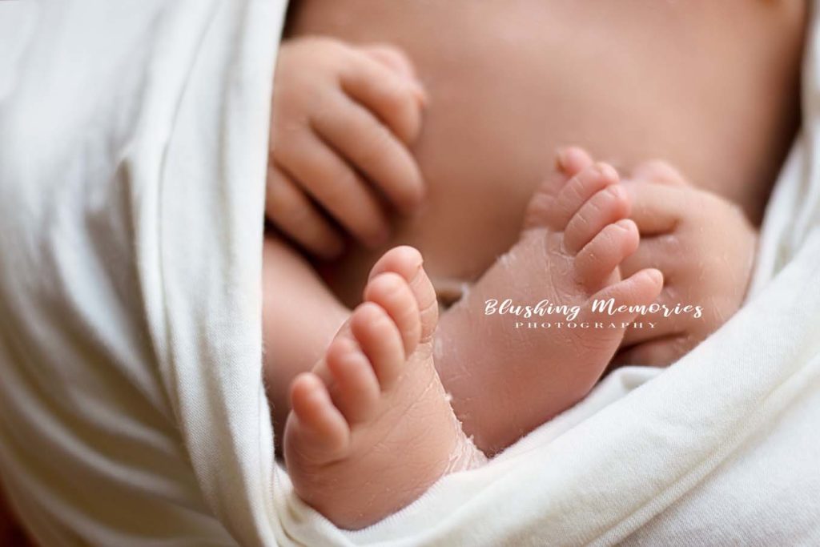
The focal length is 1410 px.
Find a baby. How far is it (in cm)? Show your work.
Position in the image: (477, 355)
Edge pixels: (267, 297), (746, 277)
Apparent size = sqrt((746 - 267)**2 + (297 - 277)**2) = 479 px
Physical size ~ 10.8 cm
Distance from the camera = focal length * physical size / apparent size = 1410 * 10.8 / 479 = 31.8 cm
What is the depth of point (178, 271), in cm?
33.0
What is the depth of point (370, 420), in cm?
29.3
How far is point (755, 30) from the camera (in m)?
0.385
